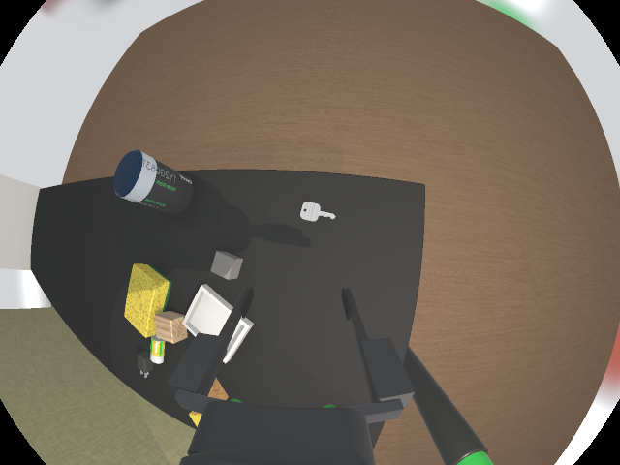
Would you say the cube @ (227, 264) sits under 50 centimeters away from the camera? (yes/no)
yes
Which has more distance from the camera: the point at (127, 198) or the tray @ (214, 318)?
tray @ (214, 318)
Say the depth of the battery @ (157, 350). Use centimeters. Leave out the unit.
27.1
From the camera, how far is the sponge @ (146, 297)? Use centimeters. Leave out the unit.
26.6
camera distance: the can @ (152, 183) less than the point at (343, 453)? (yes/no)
no
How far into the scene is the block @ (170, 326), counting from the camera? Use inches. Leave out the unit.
10.0
